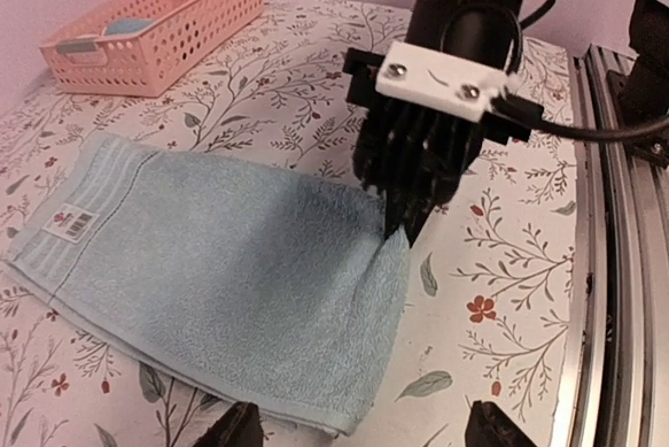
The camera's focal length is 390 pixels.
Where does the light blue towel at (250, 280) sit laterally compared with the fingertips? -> 2.5 in left
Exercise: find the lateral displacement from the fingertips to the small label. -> 8.6 in left
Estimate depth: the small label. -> 9.4 in
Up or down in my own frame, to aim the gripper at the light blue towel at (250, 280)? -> down
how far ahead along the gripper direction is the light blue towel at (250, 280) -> 4.6 in
